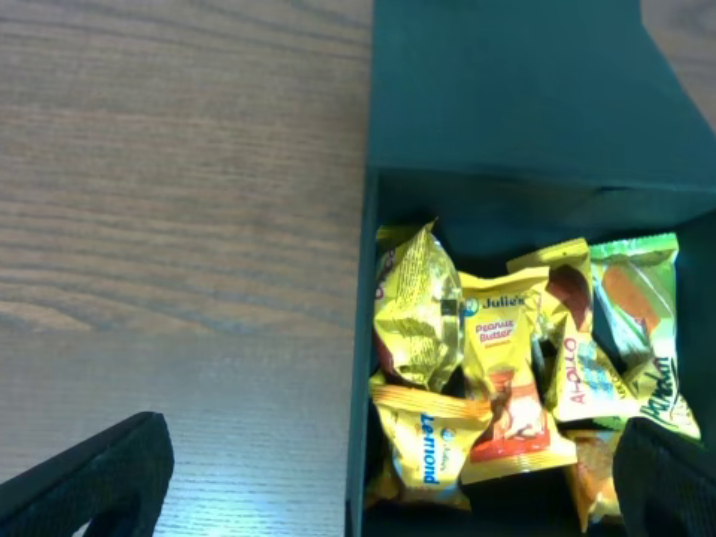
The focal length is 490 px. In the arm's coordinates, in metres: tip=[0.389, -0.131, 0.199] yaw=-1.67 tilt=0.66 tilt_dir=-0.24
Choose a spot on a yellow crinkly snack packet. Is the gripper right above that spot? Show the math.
Yellow crinkly snack packet: at (434, 424)
Where the gripper would land: (357, 397)
Error right in the picture ≈ 0.042 m
Error up in the picture ≈ -0.016 m
Picture right, in the arm's axes = (cos(yaw), sin(yaw)) = (cos(-1.67), sin(-1.67)) = (-0.099, -0.995)
Picture up, in the arm's axes = (-sin(yaw), cos(yaw)) = (0.995, -0.099)
Move = error right × picture right + error up × picture up = 0.042 × (-0.099, -0.995) + (-0.016) × (0.995, -0.099) = (-0.020, -0.040) m
New position = tip + move = (0.389, -0.131) + (-0.020, -0.040) = (0.369, -0.171) m
Length of the move = √((-0.020)² + (-0.040)²) = 0.045 m
Lined up (within 0.02 m)? 0.045 ≥ 0.02, so no
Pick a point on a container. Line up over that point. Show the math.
Container: at (543, 142)
Where the gripper would land: (357, 397)
Error right in the picture ≈ 0.096 m
Error up in the picture ≈ 0.131 m
Picture right, in the arm's axes = (cos(yaw), sin(yaw)) = (cos(-1.67), sin(-1.67)) = (-0.099, -0.995)
Picture up, in the arm's axes = (-sin(yaw), cos(yaw)) = (0.995, -0.099)
Move = error right × picture right + error up × picture up = 0.096 × (-0.099, -0.995) + 0.131 × (0.995, -0.099) = (0.121, -0.108) m
New position = tip + move = (0.389, -0.131) + (0.121, -0.108) = (0.510, -0.239) m
Length of the move = √(0.121² + (-0.108)²) = 0.162 m
Lined up already (within 0.02 m)? 0.162 ≥ 0.02, so no
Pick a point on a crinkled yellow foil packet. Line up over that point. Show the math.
Crinkled yellow foil packet: at (418, 299)
Where the gripper would land: (357, 397)
Error right in the picture ≈ 0.036 m
Error up in the picture ≈ 0.053 m
Picture right, in the arm's axes = (cos(yaw), sin(yaw)) = (cos(-1.67), sin(-1.67)) = (-0.099, -0.995)
Picture up, in the arm's axes = (-sin(yaw), cos(yaw)) = (0.995, -0.099)
Move = error right × picture right + error up × picture up = 0.036 × (-0.099, -0.995) + 0.053 × (0.995, -0.099) = (0.049, -0.041) m
New position = tip + move = (0.389, -0.131) + (0.049, -0.041) = (0.438, -0.172) m
Length of the move = √(0.049² + (-0.041)²) = 0.064 m
Lined up already (within 0.02 m)? 0.064 ≥ 0.02, so no
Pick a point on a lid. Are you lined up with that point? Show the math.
Lid: at (527, 88)
Where the gripper would land: (357, 397)
Error right in the picture ≈ 0.099 m
Error up in the picture ≈ 0.177 m
Picture right, in the arm's axes = (cos(yaw), sin(yaw)) = (cos(-1.67), sin(-1.67)) = (-0.099, -0.995)
Picture up, in the arm's axes = (-sin(yaw), cos(yaw)) = (0.995, -0.099)
Move = error right × picture right + error up × picture up = 0.099 × (-0.099, -0.995) + 0.177 × (0.995, -0.099) = (0.166, -0.116) m
New position = tip + move = (0.389, -0.131) + (0.166, -0.116) = (0.555, -0.247) m
Length of the move = √(0.166² + (-0.116)²) = 0.203 m
Lined up (within 0.02 m)? 0.203 ≥ 0.02, so no
